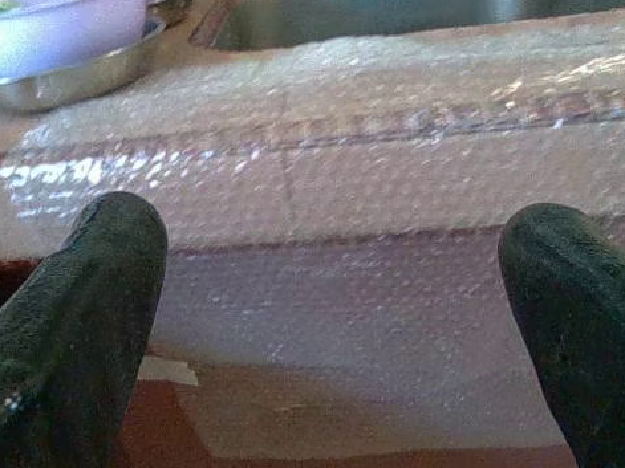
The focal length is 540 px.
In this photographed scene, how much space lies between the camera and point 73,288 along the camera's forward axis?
7.0 centimetres

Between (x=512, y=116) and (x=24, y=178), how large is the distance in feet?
0.94

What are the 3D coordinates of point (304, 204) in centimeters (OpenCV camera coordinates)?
(-0.5, -1.8, 31.9)

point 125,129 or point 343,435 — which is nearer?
point 125,129

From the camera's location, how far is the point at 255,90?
13.63 inches

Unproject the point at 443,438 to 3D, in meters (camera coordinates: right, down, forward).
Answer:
(0.135, 0.210, 0.562)

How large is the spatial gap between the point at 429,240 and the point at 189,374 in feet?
0.96

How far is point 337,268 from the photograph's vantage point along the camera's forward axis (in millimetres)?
361

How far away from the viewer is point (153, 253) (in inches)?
3.65

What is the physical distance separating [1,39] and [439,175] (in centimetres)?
29.5

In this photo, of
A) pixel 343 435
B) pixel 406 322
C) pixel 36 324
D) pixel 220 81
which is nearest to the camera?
pixel 36 324

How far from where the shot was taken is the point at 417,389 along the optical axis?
502 millimetres

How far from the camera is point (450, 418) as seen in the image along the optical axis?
53.8 centimetres

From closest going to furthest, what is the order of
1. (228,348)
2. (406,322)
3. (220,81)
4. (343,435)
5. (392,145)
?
(392,145) → (220,81) → (406,322) → (228,348) → (343,435)

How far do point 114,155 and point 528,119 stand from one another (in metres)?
0.23

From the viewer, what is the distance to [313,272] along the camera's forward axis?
1.201 ft

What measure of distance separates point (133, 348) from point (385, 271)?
0.29 meters

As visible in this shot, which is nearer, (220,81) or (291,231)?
(291,231)

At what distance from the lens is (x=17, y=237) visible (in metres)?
0.35

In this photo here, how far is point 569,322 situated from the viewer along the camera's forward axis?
0.08 meters

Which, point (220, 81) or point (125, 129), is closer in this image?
point (125, 129)

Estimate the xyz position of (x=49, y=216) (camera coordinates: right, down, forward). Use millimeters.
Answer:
(-167, -11, 333)

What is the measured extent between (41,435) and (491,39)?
0.38 meters
